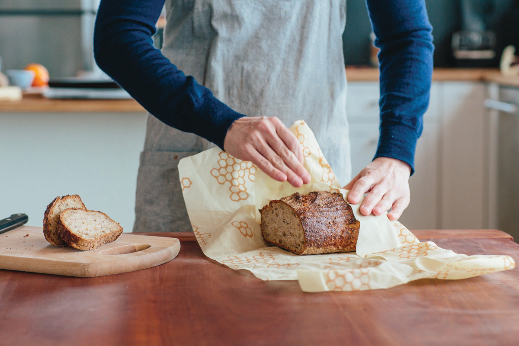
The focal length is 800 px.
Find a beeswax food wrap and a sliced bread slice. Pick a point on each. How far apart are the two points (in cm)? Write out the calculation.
Beeswax food wrap: pixel (243, 242), depth: about 134.7 cm
Sliced bread slice: pixel (87, 228), depth: about 129.5 cm
Offset in the image plane: about 25.3 cm
Depth offset = 134.7 - 129.5 = 5.2 cm
Straight-line distance = sqrt(offset in the image plane^2 + depth offset^2) = sqrt(25.3^2 + 5.2^2) = 25.8 cm
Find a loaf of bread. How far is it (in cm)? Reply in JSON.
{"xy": [310, 224], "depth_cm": 129.0}
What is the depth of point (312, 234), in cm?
128.3
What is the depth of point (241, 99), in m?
1.53
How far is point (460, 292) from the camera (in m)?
1.11
